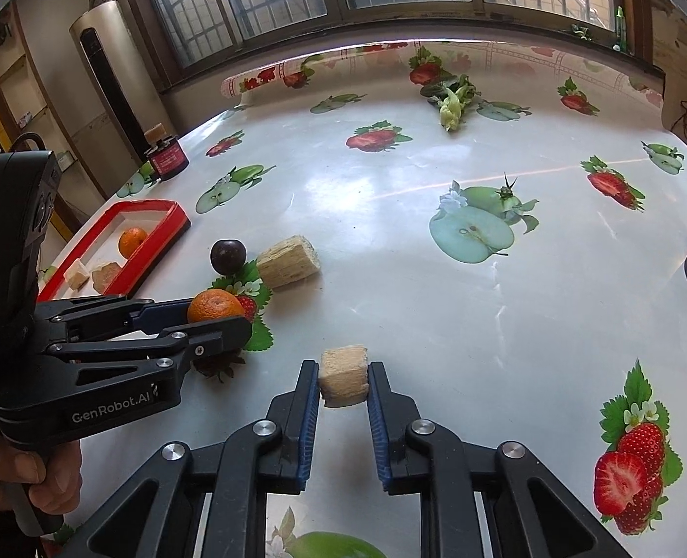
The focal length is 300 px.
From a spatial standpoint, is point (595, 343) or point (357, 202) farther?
point (357, 202)

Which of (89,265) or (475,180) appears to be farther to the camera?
(89,265)

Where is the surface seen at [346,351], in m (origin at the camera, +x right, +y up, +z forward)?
(0.001, -0.029, 0.118)

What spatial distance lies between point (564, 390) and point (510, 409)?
33 mm

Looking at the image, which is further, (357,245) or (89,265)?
(89,265)

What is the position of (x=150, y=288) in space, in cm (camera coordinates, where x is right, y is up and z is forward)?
(-17.8, -0.7, 23.9)

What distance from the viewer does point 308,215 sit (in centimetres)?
24.5

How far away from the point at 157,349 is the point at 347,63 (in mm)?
556

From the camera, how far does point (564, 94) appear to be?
1.098ft

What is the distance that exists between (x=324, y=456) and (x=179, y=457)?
0.279 feet

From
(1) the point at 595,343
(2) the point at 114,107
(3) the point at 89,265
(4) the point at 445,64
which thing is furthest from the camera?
(2) the point at 114,107

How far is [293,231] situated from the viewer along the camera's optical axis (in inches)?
9.33

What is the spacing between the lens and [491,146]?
0.267 m

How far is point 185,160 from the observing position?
16.72 inches

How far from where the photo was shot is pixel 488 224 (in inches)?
7.76

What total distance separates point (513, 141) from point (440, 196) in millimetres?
145

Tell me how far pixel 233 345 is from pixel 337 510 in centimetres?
10.2

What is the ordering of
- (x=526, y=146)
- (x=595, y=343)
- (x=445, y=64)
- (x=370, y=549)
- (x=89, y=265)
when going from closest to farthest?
(x=370, y=549)
(x=595, y=343)
(x=526, y=146)
(x=89, y=265)
(x=445, y=64)

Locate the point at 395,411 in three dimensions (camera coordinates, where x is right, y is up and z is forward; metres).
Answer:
(0.016, -0.040, 0.084)

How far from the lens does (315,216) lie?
24.2 cm

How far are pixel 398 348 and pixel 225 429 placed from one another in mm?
105

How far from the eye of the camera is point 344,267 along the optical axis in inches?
7.82

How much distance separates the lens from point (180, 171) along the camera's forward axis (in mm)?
422
